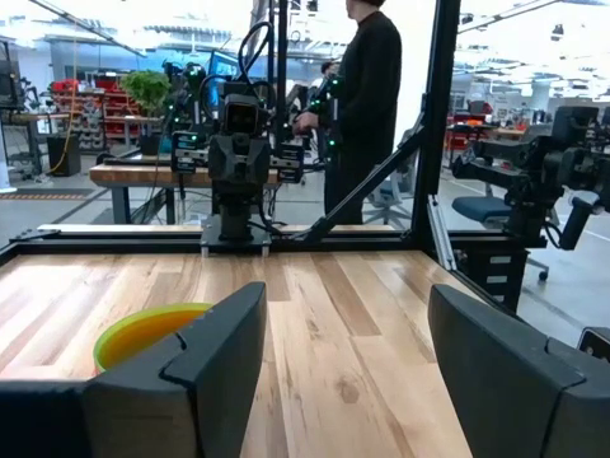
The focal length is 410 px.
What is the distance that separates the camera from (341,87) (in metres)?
1.515

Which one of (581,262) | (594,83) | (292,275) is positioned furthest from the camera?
(594,83)

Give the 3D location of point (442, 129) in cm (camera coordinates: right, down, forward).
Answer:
(25.3, -18.3, 74.7)

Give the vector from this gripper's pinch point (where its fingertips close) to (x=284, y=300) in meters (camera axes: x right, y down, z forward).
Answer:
(-0.043, 0.081, 0.472)

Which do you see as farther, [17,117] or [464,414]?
[17,117]

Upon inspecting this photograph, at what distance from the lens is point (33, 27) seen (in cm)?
455.0

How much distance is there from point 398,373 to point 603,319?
2.467m

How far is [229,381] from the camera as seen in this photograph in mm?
77

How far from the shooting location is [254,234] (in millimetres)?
781

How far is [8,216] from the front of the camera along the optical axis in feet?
12.441

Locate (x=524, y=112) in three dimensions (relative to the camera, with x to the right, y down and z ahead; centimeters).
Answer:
(247.3, -131.2, 454.4)

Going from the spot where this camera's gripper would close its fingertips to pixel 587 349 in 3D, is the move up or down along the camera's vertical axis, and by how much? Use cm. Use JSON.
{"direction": "down", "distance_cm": 10.5}

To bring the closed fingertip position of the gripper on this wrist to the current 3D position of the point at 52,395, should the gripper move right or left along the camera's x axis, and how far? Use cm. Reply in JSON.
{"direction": "left", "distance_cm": 3.6}

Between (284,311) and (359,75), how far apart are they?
1173mm

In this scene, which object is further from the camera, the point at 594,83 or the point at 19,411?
the point at 594,83

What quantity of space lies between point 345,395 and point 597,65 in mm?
5580

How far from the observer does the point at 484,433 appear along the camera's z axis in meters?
0.078

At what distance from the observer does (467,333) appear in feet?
0.272

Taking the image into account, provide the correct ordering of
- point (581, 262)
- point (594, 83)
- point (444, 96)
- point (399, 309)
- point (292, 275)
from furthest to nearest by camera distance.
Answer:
point (594, 83)
point (581, 262)
point (444, 96)
point (292, 275)
point (399, 309)

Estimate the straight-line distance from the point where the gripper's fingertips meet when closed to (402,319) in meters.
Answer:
0.456

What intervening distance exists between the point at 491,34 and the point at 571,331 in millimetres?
3722

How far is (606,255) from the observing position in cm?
330.6

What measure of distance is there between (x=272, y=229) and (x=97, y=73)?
473.1 cm

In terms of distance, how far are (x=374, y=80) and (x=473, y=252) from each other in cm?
85.2

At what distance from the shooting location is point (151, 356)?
0.068 m

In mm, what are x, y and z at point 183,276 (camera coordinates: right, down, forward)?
(-189, 74, 648)

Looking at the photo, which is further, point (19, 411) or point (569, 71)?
point (569, 71)
